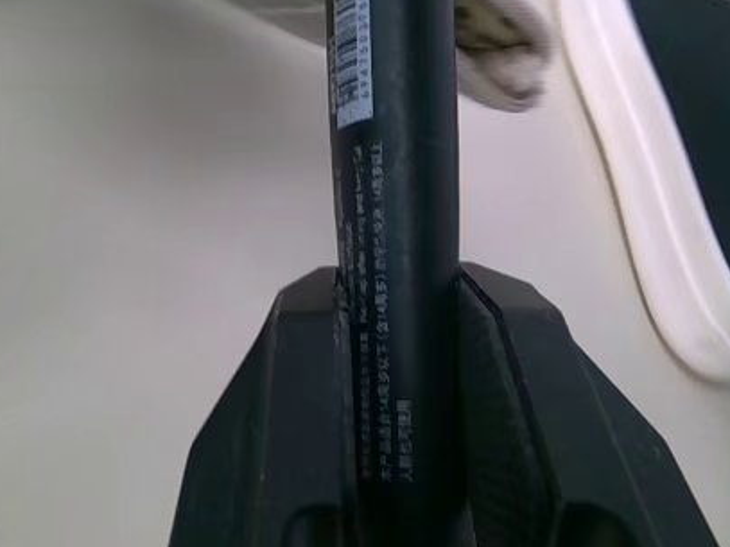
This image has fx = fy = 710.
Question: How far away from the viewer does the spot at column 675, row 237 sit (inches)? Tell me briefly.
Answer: Close to 12.6 inches.

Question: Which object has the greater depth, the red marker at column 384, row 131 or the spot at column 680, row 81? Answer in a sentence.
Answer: That would be the spot at column 680, row 81.

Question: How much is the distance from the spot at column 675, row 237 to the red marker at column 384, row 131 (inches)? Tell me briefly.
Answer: approx 10.6 inches

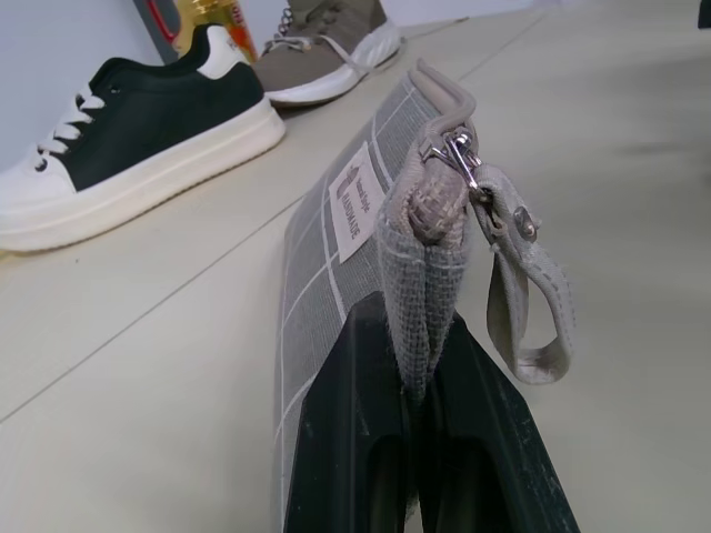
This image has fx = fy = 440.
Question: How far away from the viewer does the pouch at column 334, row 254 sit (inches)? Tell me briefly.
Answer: Close to 5.7 inches.

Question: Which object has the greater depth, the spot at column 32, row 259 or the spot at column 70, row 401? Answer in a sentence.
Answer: That would be the spot at column 32, row 259.

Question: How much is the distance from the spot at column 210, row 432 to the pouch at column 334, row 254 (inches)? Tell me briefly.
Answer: approx 3.2 inches

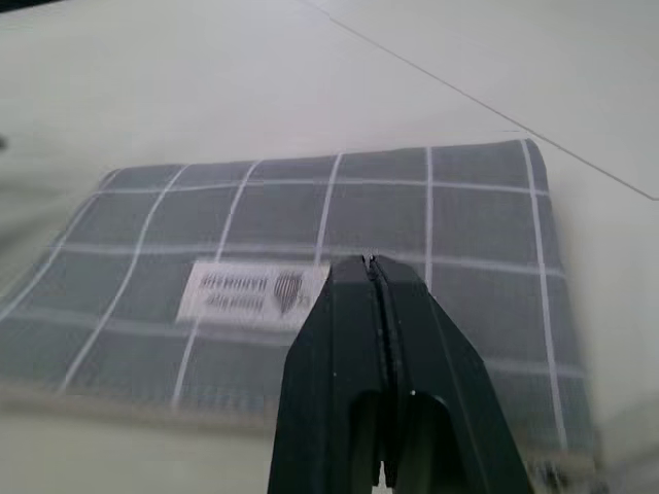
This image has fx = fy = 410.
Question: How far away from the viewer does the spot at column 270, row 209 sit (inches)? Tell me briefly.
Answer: Close to 6.8 inches.

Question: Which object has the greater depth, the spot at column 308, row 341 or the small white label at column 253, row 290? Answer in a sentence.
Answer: That would be the small white label at column 253, row 290.

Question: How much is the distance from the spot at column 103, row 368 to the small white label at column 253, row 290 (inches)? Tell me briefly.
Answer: approx 2.3 inches

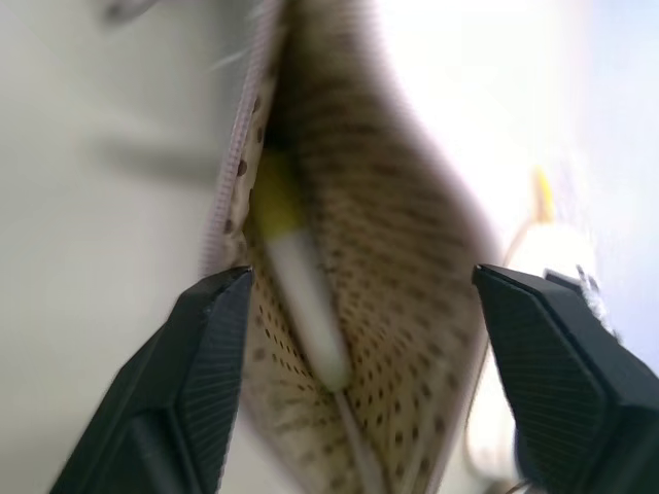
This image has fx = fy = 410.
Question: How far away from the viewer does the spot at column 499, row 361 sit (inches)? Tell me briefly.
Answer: Close to 3.5 inches.

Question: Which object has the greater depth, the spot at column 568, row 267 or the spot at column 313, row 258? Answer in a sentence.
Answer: That would be the spot at column 568, row 267.

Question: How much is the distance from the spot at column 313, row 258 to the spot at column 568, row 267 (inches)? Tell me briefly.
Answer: approx 11.9 inches

